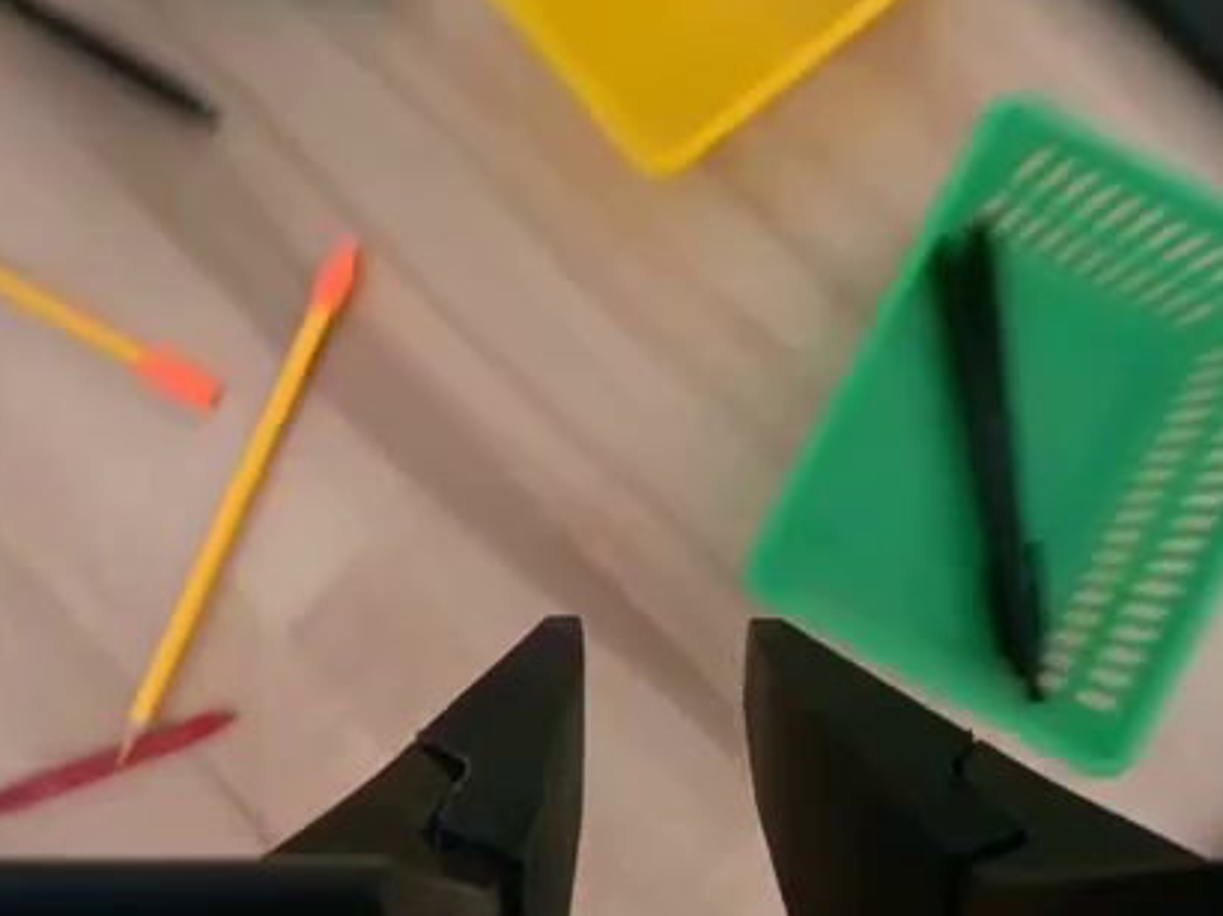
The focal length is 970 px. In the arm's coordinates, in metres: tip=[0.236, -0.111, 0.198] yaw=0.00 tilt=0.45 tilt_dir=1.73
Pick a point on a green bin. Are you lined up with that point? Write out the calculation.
Green bin: at (1188, 365)
Spot straight below the gripper: (662, 602)
Gap right in the image ≈ 0.167 m
Gap up in the image ≈ 0.075 m
Image right, in the arm's axes = (cos(yaw), sin(yaw)) = (cos(0.00), sin(0.00)) = (1.000, 0.000)
Image up, in the arm's axes = (-sin(yaw), cos(yaw)) = (0.000, 1.000)
Move = gap right · image right + gap up · image up = 0.167 · (1.000, 0.000) + 0.075 · (0.000, 1.000) = (0.167, 0.075) m
New position = tip + move = (0.236, -0.111) + (0.167, 0.075) = (0.403, -0.036) m
Length of the move = √(0.167² + 0.075²) = 0.183 m
Lined up (within 0.02 m)? 0.183 ≥ 0.02, so no
